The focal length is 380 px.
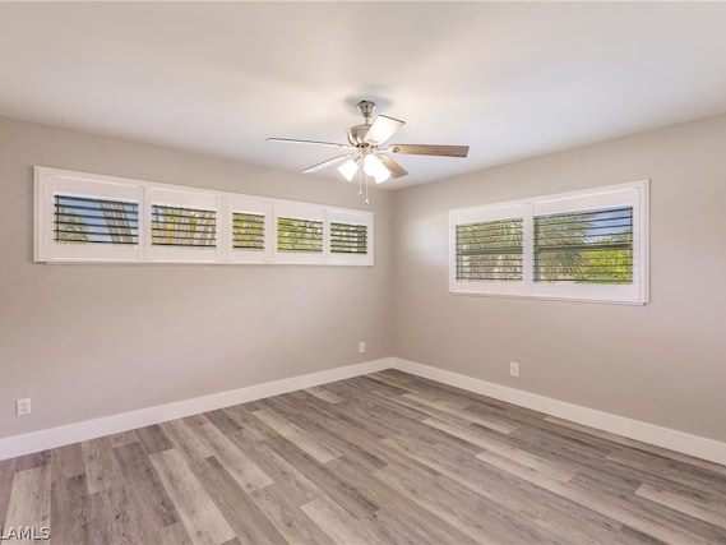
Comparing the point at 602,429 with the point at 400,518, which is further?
the point at 602,429

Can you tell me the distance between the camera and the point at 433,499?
7.49 feet

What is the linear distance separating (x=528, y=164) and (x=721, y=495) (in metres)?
2.89

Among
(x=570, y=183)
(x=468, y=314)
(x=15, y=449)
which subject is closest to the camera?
(x=15, y=449)

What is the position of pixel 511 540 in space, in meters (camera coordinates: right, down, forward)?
(0.76, 1.37, 1.94)

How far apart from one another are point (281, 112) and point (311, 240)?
193 centimetres

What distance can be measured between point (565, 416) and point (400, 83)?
3.18 metres

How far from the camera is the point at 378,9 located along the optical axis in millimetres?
1635

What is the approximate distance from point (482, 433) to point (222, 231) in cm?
302

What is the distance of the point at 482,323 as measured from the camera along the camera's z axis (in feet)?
13.7

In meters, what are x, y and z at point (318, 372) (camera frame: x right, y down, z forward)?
(-0.53, 1.18, 4.51)

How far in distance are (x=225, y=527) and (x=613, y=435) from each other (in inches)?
118

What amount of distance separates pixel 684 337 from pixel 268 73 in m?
3.42

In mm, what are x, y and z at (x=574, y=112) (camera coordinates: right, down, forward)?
(1481, -1114, 2645)

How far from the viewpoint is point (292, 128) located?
2956mm

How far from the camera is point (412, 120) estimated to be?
2789 millimetres

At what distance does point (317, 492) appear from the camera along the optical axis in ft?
7.77

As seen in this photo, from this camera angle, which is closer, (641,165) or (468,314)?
(641,165)

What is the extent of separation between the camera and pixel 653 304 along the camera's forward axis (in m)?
2.97

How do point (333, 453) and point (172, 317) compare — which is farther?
point (172, 317)

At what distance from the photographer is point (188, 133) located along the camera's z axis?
3.09 meters

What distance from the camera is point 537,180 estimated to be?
12.1 ft

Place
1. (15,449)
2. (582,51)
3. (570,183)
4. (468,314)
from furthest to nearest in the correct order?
(468,314) > (570,183) > (15,449) > (582,51)
